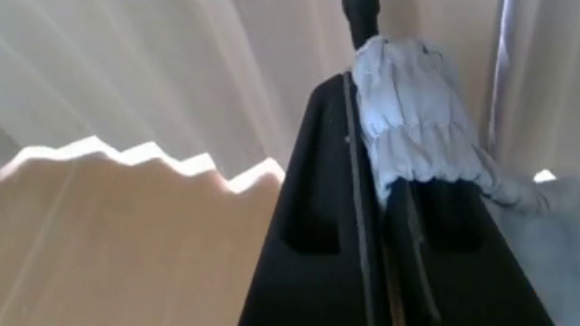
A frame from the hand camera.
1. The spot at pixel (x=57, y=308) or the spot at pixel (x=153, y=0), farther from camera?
Of the spot at pixel (x=57, y=308) and the spot at pixel (x=153, y=0), the one sitting further away is the spot at pixel (x=57, y=308).
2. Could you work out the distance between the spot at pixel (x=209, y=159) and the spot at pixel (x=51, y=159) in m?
The estimated distance from the spot at pixel (x=51, y=159) to the spot at pixel (x=209, y=159) is 0.53m.
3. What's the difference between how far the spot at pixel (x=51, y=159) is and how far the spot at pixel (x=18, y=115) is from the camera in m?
The extra depth of the spot at pixel (x=51, y=159) over the spot at pixel (x=18, y=115) is 0.24m.
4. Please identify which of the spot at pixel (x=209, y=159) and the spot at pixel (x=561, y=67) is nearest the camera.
Of the spot at pixel (x=209, y=159) and the spot at pixel (x=561, y=67), the shallower in depth is the spot at pixel (x=561, y=67).
